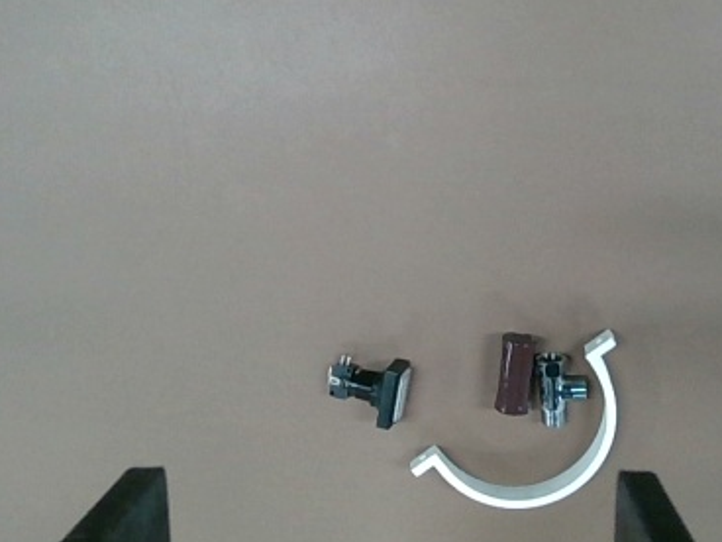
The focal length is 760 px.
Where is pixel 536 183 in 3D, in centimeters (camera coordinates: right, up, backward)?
(13.9, 6.9, -58.8)

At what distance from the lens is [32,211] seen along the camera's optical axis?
2.170 ft

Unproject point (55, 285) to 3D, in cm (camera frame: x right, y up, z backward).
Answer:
(-25.6, -1.1, -67.2)

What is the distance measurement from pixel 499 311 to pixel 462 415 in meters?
0.10

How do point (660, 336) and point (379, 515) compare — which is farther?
point (379, 515)

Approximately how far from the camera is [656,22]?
547 mm

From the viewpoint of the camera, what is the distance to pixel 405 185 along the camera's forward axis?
606 mm

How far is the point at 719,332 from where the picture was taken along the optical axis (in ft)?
1.93

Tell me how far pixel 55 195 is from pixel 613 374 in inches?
19.02

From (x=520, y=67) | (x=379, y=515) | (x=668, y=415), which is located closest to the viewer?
(x=520, y=67)

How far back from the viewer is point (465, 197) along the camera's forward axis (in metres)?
0.60

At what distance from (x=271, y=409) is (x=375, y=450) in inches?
3.74

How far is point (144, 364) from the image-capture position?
67.4 centimetres

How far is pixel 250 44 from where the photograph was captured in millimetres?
602

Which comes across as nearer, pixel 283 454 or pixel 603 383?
pixel 603 383

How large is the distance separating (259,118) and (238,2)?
91 mm

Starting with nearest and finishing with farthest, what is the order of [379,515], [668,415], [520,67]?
[520,67]
[668,415]
[379,515]

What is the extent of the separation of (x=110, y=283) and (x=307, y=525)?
26.7cm

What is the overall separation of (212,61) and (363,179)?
0.498ft

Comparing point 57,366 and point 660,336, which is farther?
point 57,366

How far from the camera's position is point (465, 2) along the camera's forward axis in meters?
0.57

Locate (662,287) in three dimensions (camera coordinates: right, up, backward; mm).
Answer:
(241, -14, -588)

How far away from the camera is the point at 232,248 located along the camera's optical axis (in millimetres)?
640
